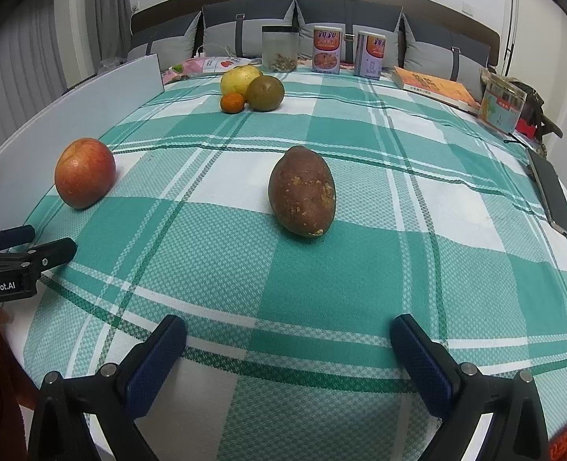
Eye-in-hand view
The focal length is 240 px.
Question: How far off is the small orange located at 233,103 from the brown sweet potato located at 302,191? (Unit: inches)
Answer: 8.5 inches

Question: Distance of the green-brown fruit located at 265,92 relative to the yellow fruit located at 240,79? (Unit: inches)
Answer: 2.1 inches

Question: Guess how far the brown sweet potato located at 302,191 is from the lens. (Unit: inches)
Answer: 4.8 inches

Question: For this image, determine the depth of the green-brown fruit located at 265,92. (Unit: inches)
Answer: 10.2 inches

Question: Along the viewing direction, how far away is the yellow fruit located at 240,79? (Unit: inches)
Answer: 10.9 inches

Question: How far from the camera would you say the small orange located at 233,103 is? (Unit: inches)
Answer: 10.6 inches

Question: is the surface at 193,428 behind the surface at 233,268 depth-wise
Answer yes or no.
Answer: no

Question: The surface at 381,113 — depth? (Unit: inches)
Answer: 11.4 inches

